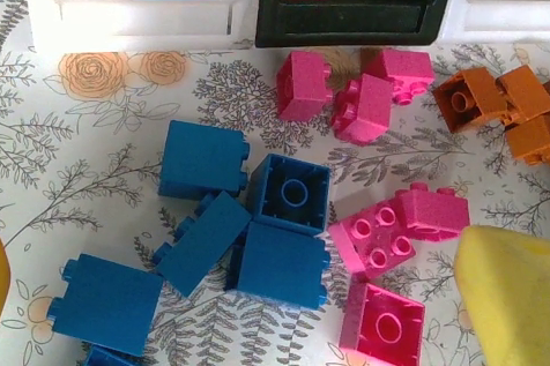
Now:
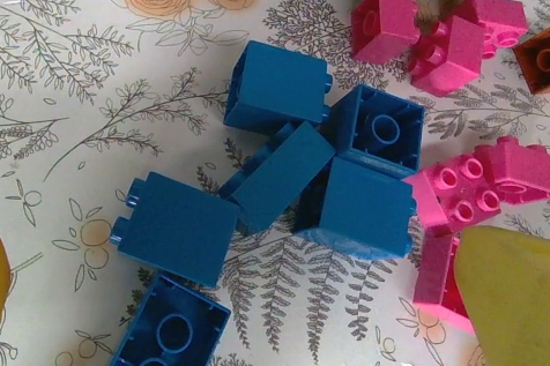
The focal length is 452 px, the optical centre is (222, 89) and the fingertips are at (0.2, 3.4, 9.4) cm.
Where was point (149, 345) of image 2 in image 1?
out of view
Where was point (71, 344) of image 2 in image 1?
out of view
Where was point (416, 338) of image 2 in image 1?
out of view
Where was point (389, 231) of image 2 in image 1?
[302, 287]
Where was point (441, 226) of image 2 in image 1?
[361, 273]
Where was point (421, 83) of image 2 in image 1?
[343, 136]
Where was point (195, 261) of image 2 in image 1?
[123, 334]
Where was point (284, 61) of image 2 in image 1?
[203, 137]
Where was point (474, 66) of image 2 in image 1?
[384, 119]
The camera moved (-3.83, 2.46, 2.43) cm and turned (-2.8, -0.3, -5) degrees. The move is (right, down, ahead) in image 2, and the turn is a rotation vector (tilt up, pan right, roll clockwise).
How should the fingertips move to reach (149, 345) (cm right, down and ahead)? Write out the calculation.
In image 1: out of view, so can't triangulate
Estimated depth ≈ 16.3 cm
Right of the camera = (x − centre x) × depth / focal length = (149 − 222) × 16.3 / 452 = -2.6 cm
Down from the camera = (y − centre y) × depth / focal length = (345 − 89) × 16.3 / 452 = 9.2 cm
Offset = (right, down, depth) − fingertips = (-2.6, 9.2, 16.3) − (0.2, 3.4, 9.4) = (-2.8, 5.8, 6.9) cm
Between the fingers? no
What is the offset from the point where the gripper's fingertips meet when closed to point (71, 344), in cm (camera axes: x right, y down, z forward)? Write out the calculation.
In image 1: out of view, so can't triangulate
Estimated depth ≈ 17.3 cm
Right of the camera ≈ -5.9 cm
Down from the camera ≈ 9.9 cm
Offset = (right, down, depth) − fingertips = (-5.9, 9.9, 17.3) − (0.2, 3.4, 9.4) = (-6.1, 6.5, 7.9) cm
Between the fingers? no
